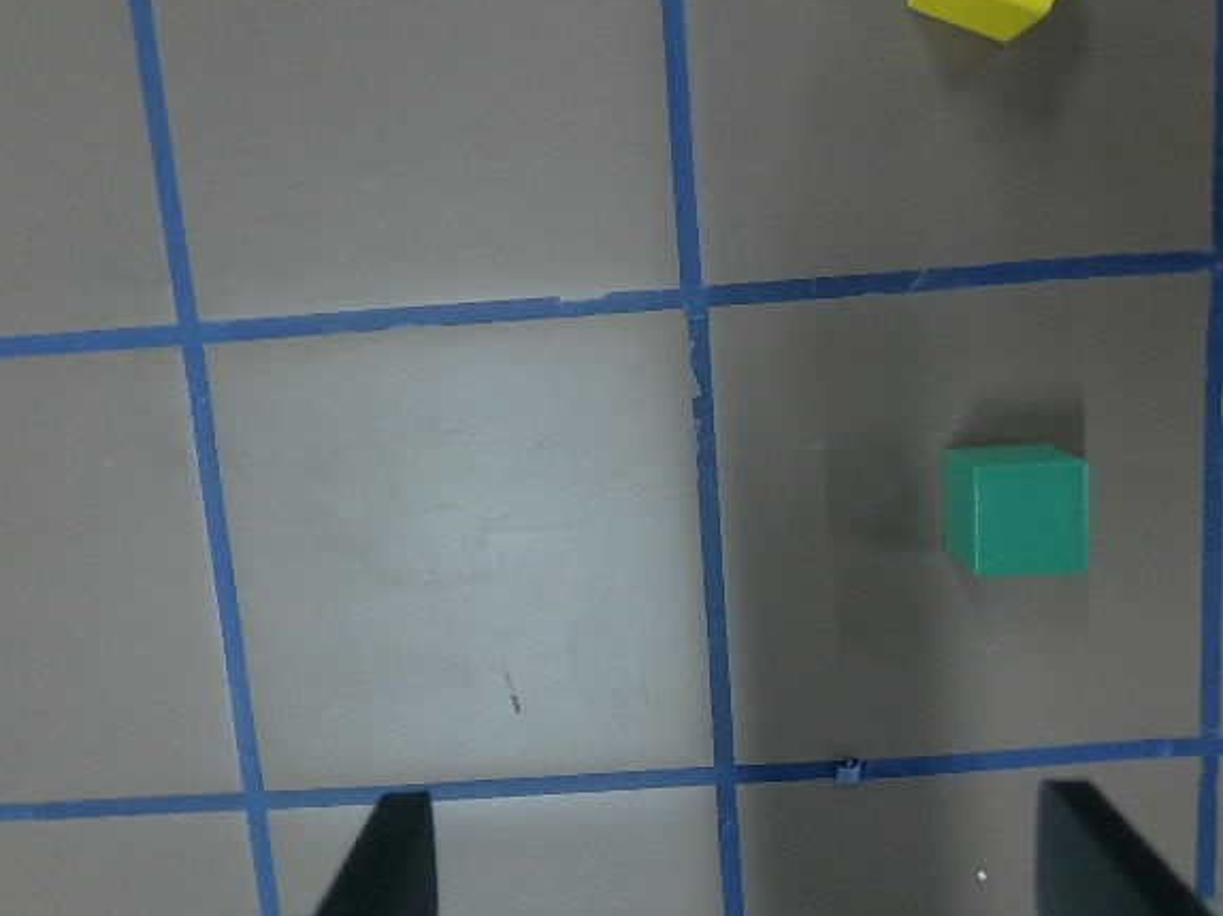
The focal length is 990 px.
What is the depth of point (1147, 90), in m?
0.439
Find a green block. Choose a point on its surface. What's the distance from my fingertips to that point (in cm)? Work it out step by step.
Where the fingertips would meet: pixel (727, 806), depth: about 16.0 cm
Green block: pixel (1017, 501), depth: about 42.5 cm
Ahead = object depth - fingertip depth = 42.5 - 16.0 = 26.5 cm
Right of the fingertips: about 14.4 cm
Down from the fingertips: about -3.5 cm
Distance = sqrt(ahead^2 + right^2 + down^2) = sqrt(26.5^2 + 14.4^2 + (-3.5)^2) = 30.4 cm
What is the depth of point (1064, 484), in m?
0.423
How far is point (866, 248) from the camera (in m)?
0.453
